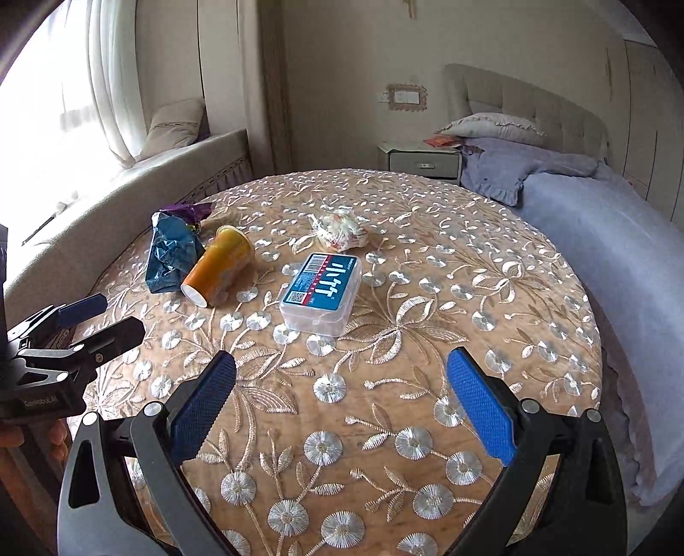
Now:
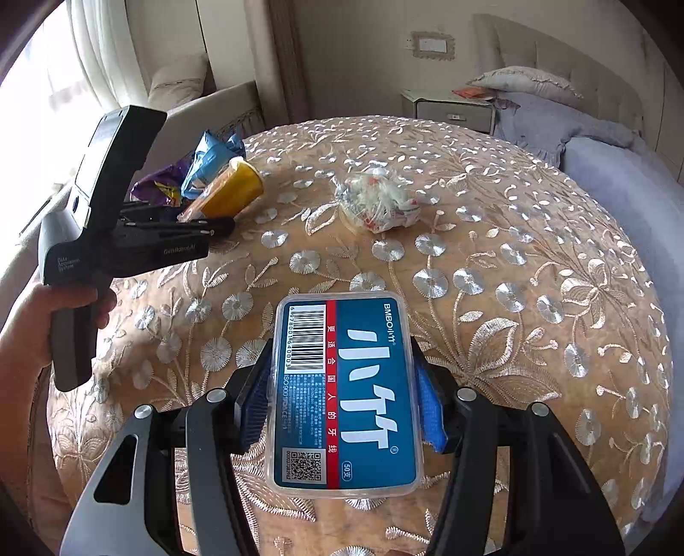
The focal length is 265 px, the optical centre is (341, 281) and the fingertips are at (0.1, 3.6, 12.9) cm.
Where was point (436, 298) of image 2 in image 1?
[377, 286]
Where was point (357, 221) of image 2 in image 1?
[327, 243]
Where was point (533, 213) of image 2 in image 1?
[460, 235]
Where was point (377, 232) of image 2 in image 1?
[340, 251]
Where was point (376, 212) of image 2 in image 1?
[339, 237]
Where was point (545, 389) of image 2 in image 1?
[456, 336]
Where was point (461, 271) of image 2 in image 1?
[395, 272]
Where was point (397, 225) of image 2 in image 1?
[354, 246]
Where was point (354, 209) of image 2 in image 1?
[324, 236]
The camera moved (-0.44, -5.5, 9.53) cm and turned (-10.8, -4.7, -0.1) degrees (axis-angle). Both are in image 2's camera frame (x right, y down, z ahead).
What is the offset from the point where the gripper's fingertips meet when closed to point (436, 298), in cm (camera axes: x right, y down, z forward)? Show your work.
Match in image 1: (377, 286)
Lens distortion: small
Corrected for the turn = (377, 286) rotated by (10.8, 4.7, 0.1) degrees = (400, 235)
Parallax in y = 235 − 298 = -63 px
Pixels from centre = 235 − 281 = -46 px
Depth = (focal length × move down − pixels from centre × move ahead) / parallax = (265 × (-5.5) − (-46) × 9.53) / (-63) = (-1457.5 − (-438.38)) / (-63) = -1019.12 / (-63) = 16.2 cm
Right of the camera ≈ 6.1 cm
Down from the camera ≈ 1.1 cm
From the fingertips = (right, down, depth) − fingertips = (6.1, 1.1, 16.2) − (0.1, 3.6, 12.9) = (6.0, -2.5, 3.3) cm
Between the fingers? no
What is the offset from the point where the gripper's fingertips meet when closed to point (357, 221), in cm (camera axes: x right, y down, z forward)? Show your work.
Match in image 1: (327, 243)
Lens distortion: small
Corrected for the turn = (327, 243) rotated by (10.8, 4.7, 0.1) degrees = (349, 190)
Parallax in y = 190 − 221 = -31 px
Pixels from centre = 190 − 281 = -91 px
Depth = (focal length × move down − pixels from centre × move ahead) / parallax = (265 × (-5.5) − (-91) × 9.53) / (-31) = (-1457.5 − (-867.23)) / (-31) = -590.27 / (-31) = 19.0 cm
Right of the camera = (x − centre x) × depth / focal length = (357 − 341) × 19.0 / 265 = 1.1 cm
Down from the camera = (y − centre y) × depth / focal length = (221 − 281) × 19.0 / 265 = -4.3 cm
From the fingertips = (right, down, depth) − fingertips = (1.1, -4.3, 19.0) − (0.1, 3.6, 12.9) = (1.0, -7.9, 6.1) cm
Between the fingers? no
